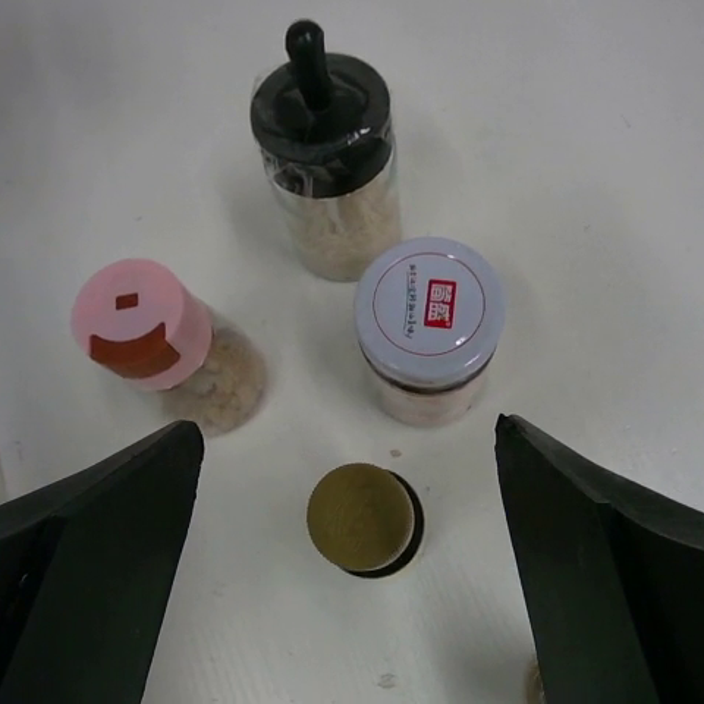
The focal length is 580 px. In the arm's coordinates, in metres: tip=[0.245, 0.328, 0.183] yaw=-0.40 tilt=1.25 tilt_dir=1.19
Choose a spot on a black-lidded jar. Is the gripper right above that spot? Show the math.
Black-lidded jar: at (321, 110)
Where the gripper would land: (378, 507)
Gap right in the image ~ -0.016 m
Gap up in the image ~ 0.148 m
Image right, in the arm's axes = (cos(yaw), sin(yaw)) = (cos(-0.40), sin(-0.40)) = (0.921, -0.389)
Image up, in the arm's axes = (-sin(yaw), cos(yaw)) = (0.389, 0.921)
Move = gap right * image right + gap up * image up = -0.016 * (0.921, -0.389) + 0.148 * (0.389, 0.921) = (0.043, 0.143) m
Target = tip + move = (0.245, 0.328) + (0.043, 0.143) = (0.288, 0.471) m
Distance to move = sqrt(0.043**2 + 0.143**2) = 0.149 m
Lined up (within 0.02 m)? 0.149 >= 0.02, so no
